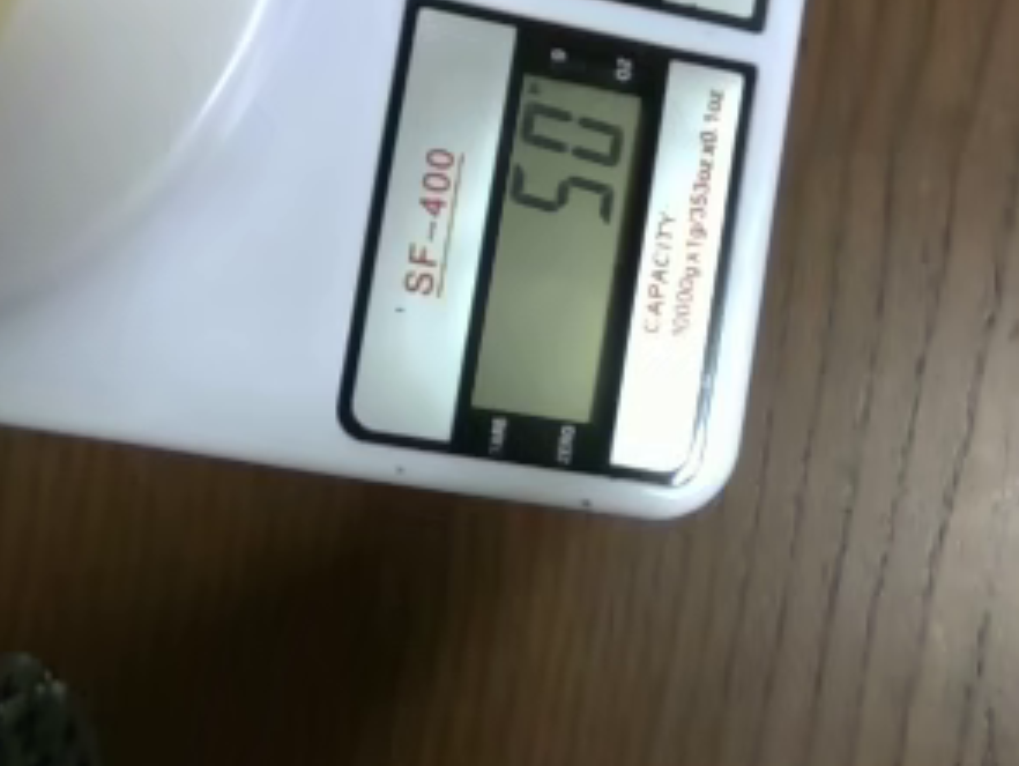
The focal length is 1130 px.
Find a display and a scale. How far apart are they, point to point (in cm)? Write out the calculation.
Display: at (570, 164), depth ≈ 17.5 cm
Scale: at (324, 209), depth ≈ 16.7 cm
Difference in the image plane ≈ 3.7 cm
Depth difference = 17.5 − 16.7 = 0.8 cm
Straight-line distance = √(difference in the image plane² + depth difference²) = √(3.7² + 0.8²) = 3.8 cm
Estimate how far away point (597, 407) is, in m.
0.174
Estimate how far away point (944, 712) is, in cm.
19.4
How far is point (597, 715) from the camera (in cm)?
19.0
